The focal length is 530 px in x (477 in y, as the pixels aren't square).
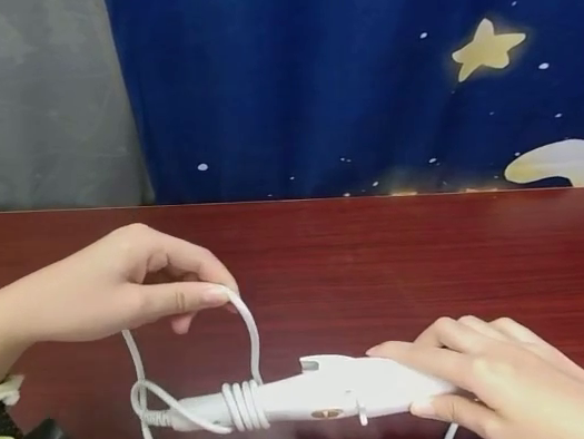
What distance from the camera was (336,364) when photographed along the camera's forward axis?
36.8 centimetres

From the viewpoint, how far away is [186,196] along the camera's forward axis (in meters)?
0.641

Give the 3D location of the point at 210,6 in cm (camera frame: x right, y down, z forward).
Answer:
(-7.7, -22.1, 48.4)

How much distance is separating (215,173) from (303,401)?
0.357 meters

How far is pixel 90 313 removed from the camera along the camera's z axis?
25.5 centimetres

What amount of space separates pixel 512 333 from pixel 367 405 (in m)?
0.104

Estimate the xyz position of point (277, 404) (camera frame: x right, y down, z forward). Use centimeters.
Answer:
(-1.0, 13.5, 34.9)

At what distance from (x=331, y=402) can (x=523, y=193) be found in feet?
1.621

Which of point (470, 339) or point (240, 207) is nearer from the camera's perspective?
point (470, 339)

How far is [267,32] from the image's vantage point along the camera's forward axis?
51.2 centimetres

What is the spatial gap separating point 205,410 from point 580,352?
359 millimetres

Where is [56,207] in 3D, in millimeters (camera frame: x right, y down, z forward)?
(-301, -18, 643)

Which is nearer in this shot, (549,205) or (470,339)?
(470,339)

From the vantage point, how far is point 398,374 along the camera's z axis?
0.353 meters

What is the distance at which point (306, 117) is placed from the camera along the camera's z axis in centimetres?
59.3

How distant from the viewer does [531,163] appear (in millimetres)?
686

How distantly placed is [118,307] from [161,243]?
0.140 feet

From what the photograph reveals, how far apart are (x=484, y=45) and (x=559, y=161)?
0.729ft

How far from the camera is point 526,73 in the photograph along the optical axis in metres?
0.597

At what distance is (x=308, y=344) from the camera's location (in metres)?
0.485
